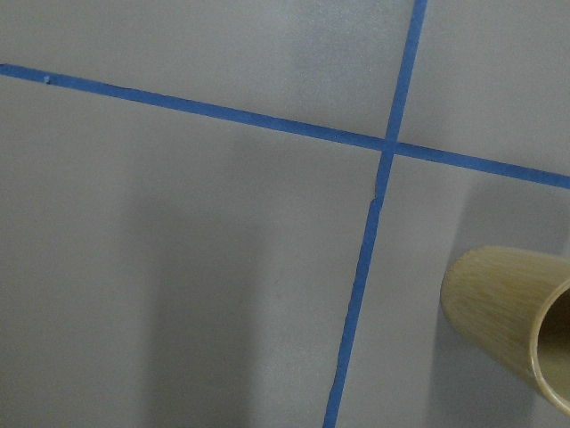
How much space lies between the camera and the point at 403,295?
0.338 metres

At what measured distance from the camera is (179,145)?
340mm

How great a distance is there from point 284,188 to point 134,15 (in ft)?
0.619

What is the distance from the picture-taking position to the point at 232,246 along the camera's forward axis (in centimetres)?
34.1

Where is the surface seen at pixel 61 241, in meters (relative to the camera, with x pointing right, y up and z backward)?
(-0.188, -0.024, -0.345)

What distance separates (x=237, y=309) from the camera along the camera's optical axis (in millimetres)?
342

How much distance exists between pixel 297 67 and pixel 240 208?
124mm

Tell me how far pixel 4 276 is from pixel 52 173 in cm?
9.7

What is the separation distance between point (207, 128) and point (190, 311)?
0.153m

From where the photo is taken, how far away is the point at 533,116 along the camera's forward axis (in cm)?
33.1

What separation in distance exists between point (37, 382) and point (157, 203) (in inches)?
7.26

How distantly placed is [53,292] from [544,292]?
0.358 m

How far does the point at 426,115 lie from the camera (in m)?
0.334

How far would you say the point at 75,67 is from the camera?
1.119ft

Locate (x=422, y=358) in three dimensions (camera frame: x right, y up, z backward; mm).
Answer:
(113, -121, -339)

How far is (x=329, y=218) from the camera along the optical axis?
33.8 centimetres

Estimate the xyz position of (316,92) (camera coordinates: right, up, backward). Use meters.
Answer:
(0.026, 0.098, -0.336)

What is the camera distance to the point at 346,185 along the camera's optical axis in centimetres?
33.7
